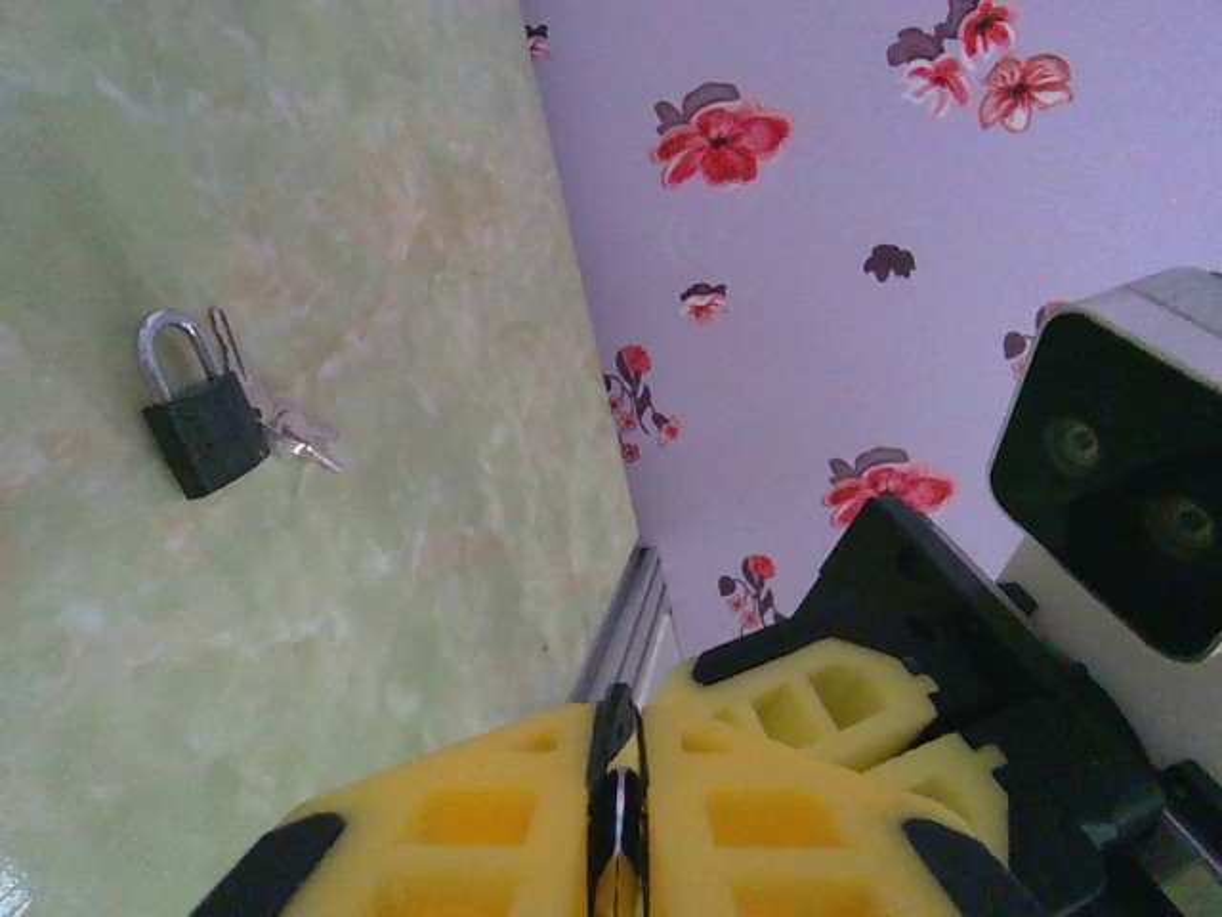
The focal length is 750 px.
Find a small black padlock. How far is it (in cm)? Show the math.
Location: (205, 428)
Opposite edges: (151, 316), (233, 480)
Size in the image = √((233 − 151)² + (480 − 316)²) = 183 px
True size ≈ 5.0 cm
Distance = focal length × true size ÷ size in the image = 750 × 5.0 ÷ 183 = 20.5 cm
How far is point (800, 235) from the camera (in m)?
0.66
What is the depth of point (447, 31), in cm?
44.8
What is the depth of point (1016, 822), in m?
0.10
